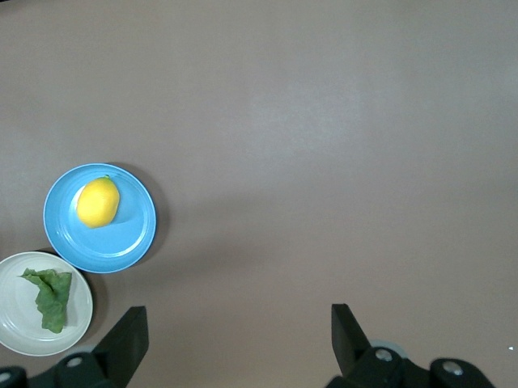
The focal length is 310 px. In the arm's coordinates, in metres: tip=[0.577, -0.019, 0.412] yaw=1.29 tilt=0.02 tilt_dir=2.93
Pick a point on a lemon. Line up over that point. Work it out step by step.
Lemon: at (98, 202)
Going straight down, the gripper lands at: (253, 206)
Gap right in the image ≈ -0.249 m
Gap up in the image ≈ 0.017 m
Image right, in the arm's axes = (cos(yaw), sin(yaw)) = (cos(1.29), sin(1.29)) = (0.277, 0.961)
Image up, in the arm's axes = (-sin(yaw), cos(yaw)) = (-0.961, 0.277)
Move = gap right × image right + gap up × image up = -0.249 × (0.277, 0.961) + 0.017 × (-0.961, 0.277) = (-0.085, -0.235) m
Target = tip + move = (0.577, -0.019) + (-0.085, -0.235) = (0.492, -0.254) m
Distance to move = √((-0.085)² + (-0.235)²) = 0.250 m
Already lined up (within 0.02 m)? 0.250 ≥ 0.02, so no
